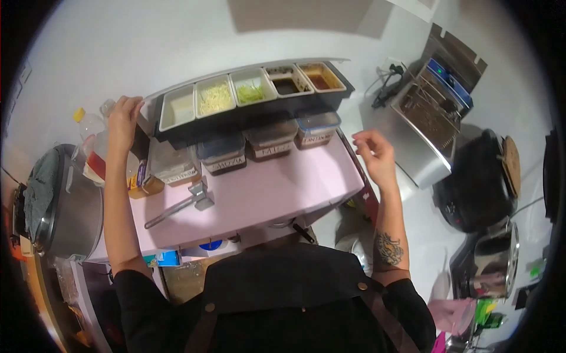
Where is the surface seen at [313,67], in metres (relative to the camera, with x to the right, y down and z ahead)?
(0.094, -0.315, 0.448)

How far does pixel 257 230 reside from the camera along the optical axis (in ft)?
3.643

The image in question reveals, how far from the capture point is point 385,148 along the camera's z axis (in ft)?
0.872

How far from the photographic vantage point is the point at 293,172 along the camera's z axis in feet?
1.701

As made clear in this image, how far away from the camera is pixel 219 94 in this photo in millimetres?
398

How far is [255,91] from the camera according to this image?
0.431m

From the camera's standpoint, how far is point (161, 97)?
0.350 m

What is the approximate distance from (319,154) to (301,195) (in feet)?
0.469

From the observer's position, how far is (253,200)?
476mm

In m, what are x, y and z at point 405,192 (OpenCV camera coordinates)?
(0.427, 0.053, 0.518)

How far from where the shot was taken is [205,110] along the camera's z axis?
370 millimetres

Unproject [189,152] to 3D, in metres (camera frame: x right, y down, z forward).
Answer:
(-0.223, -0.060, 0.402)

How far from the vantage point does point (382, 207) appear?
29.9 cm
